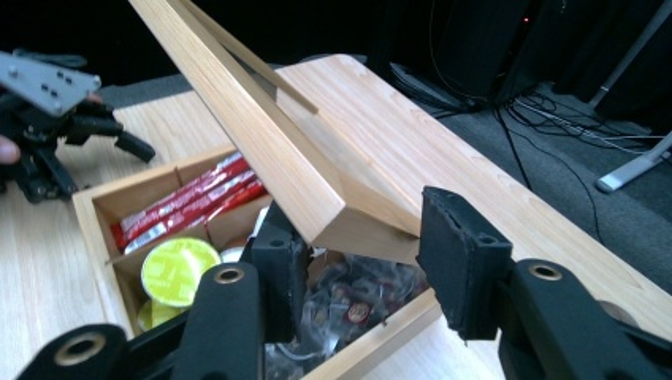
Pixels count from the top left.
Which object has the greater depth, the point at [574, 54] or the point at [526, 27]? My answer is the point at [574, 54].
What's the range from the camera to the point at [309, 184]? 7.8 cm, roughly.
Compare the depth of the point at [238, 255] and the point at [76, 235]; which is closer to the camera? The closer one is the point at [238, 255].
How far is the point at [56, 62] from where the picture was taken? Its depth is about 30.3 cm.
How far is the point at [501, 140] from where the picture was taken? It's 159.0 cm away.
